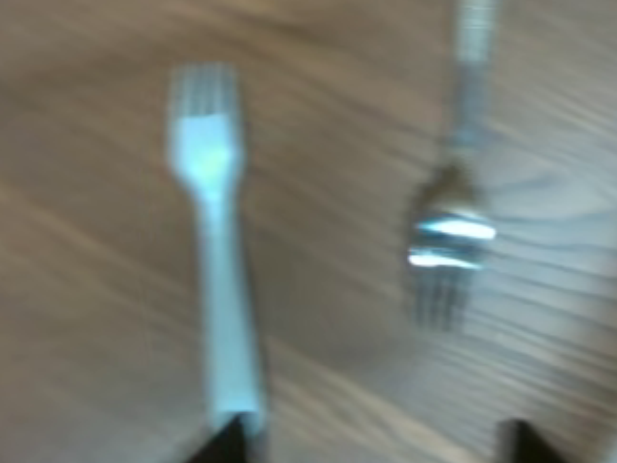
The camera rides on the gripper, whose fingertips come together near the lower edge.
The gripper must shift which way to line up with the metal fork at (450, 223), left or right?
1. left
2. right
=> 2.
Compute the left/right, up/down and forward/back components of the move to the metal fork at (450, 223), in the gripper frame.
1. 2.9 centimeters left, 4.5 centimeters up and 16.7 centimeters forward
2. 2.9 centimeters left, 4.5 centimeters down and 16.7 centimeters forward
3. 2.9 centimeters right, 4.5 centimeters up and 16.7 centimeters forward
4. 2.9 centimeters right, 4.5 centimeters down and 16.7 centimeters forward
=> 4.
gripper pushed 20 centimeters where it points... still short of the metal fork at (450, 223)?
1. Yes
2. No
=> 2.
